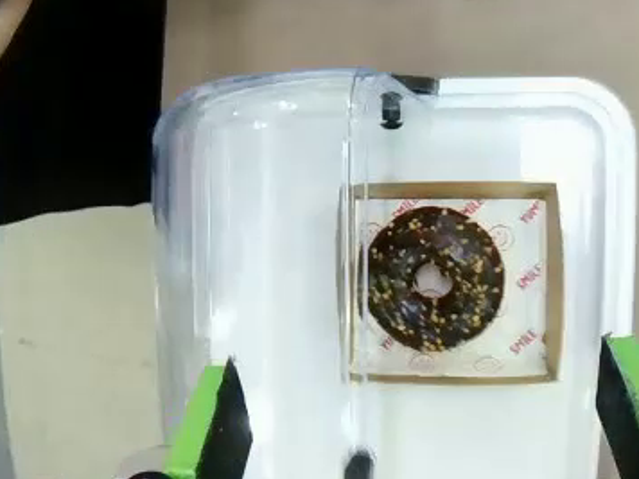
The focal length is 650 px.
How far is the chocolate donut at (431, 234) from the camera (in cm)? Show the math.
Real size ~ 9.3 cm
Edges: (436, 207), (436, 350)
Size in pixels = 350 - 207 = 143 px
Depth = focal length * real size / size in pixels = 650 * 9.3 / 143 = 42.3 cm
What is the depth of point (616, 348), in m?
0.13
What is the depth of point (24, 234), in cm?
151.3
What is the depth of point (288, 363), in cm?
44.5
